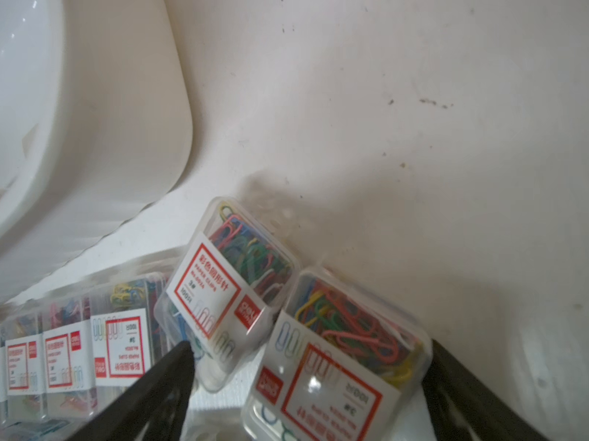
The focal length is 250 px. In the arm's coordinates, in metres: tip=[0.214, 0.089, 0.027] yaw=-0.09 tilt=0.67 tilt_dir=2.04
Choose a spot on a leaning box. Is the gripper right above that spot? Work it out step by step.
Leaning box: pixel (232, 290)
Where the gripper would land: (304, 357)
Offset right in the image ≈ -0.029 m
Offset up in the image ≈ 0.022 m
Image right, in the arm's axes = (cos(yaw), sin(yaw)) = (cos(-0.09), sin(-0.09)) = (0.996, -0.090)
Image up, in the arm's axes = (-sin(yaw), cos(yaw)) = (0.090, 0.996)
Move = offset right × image right + offset up × image up = -0.029 × (0.996, -0.090) + 0.022 × (0.090, 0.996) = (-0.027, 0.025) m
Target = tip + move = (0.214, 0.089) + (-0.027, 0.025) = (0.187, 0.114) m
Distance to move = √((-0.027)² + 0.025²) = 0.037 m
Lined up (within 0.02 m)? 0.037 ≥ 0.02, so no
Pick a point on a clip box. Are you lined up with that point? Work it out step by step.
Clip box: pixel (338, 355)
Where the gripper would land: (304, 357)
Offset right in the image ≈ 0.015 m
Offset up in the image ≈ 0.006 m
Image right, in the arm's axes = (cos(yaw), sin(yaw)) = (cos(-0.09), sin(-0.09)) = (0.996, -0.090)
Image up, in the arm's axes = (-sin(yaw), cos(yaw)) = (0.090, 0.996)
Move = offset right × image right + offset up × image up = 0.015 × (0.996, -0.090) + 0.006 × (0.090, 0.996) = (0.015, 0.005) m
Target = tip + move = (0.214, 0.089) + (0.015, 0.005) = (0.229, 0.094) m
Distance to move = √(0.015² + 0.005²) = 0.016 m
Lined up (within 0.02 m)? 0.016 < 0.02, so yes
